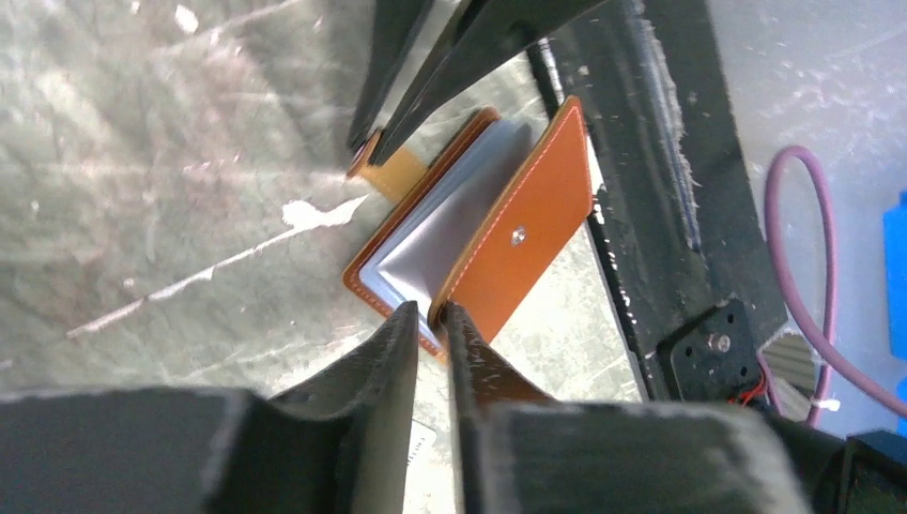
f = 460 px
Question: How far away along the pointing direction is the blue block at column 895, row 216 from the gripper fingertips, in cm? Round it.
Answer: 18

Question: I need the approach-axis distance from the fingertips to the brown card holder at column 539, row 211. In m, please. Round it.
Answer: 0.05

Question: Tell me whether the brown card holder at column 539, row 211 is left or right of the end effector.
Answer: right

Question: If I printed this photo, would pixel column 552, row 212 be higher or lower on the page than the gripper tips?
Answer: higher

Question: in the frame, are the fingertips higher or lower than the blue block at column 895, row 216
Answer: lower

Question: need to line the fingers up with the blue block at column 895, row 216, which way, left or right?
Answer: right

